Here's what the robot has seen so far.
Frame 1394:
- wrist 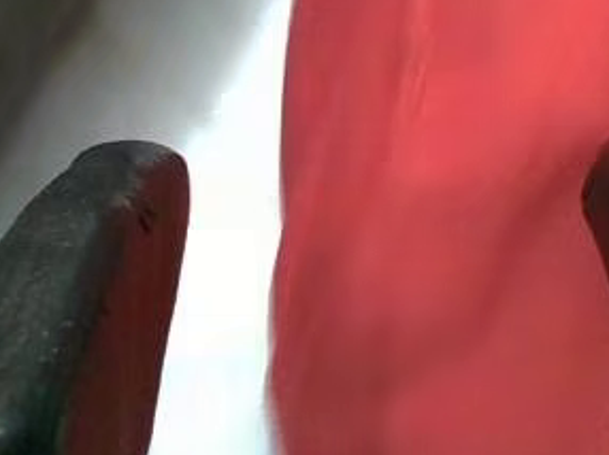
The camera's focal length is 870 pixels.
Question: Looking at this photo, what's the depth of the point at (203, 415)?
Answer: about 28.3 inches

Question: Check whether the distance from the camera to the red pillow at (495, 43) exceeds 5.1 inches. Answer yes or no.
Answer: no

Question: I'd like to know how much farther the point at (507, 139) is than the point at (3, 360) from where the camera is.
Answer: about 1.6 inches

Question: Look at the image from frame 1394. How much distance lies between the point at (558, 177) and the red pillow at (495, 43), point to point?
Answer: about 0.7 inches

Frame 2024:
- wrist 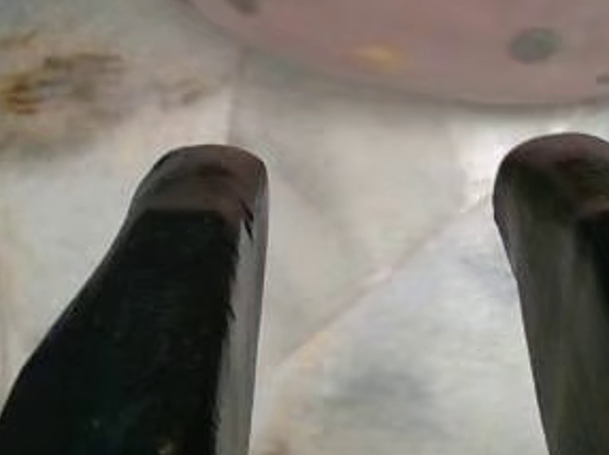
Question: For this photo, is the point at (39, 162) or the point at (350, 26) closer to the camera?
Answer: the point at (350, 26)

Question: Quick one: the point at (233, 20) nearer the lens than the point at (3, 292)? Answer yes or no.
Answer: yes

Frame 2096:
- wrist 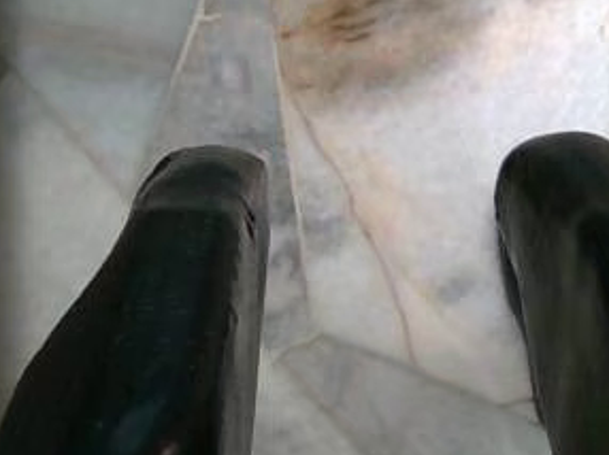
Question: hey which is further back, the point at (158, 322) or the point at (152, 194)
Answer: the point at (152, 194)

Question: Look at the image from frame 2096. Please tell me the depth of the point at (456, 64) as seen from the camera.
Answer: about 24.6 inches

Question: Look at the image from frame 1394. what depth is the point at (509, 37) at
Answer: about 4.0 inches

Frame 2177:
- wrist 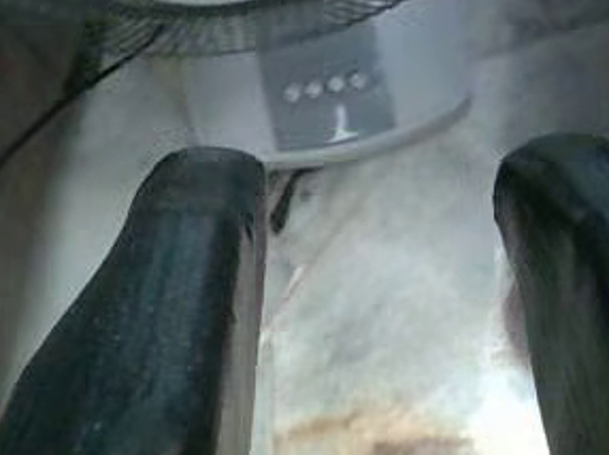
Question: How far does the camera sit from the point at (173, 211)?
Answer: about 3.0 inches

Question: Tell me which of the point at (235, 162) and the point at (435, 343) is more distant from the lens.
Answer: the point at (435, 343)

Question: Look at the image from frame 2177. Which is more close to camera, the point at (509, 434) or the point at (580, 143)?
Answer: the point at (580, 143)

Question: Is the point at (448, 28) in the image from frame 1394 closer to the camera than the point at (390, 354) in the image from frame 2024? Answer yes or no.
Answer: yes

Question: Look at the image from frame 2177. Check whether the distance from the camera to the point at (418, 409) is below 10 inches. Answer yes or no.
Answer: no

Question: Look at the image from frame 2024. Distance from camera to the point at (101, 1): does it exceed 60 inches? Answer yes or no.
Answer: no

